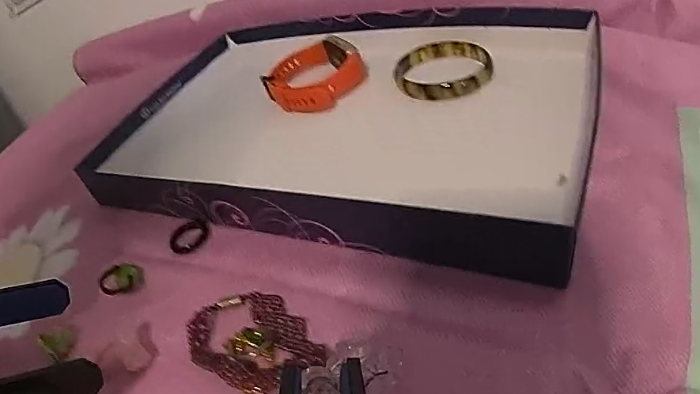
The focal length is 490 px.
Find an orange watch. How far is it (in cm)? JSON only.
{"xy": [334, 52], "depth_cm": 30.8}
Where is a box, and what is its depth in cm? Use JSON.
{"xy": [478, 180], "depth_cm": 20.8}
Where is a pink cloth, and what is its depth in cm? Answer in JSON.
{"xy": [544, 391], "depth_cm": 13.6}
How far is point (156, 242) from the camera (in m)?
0.257
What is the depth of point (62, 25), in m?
0.611
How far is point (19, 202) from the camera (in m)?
0.370
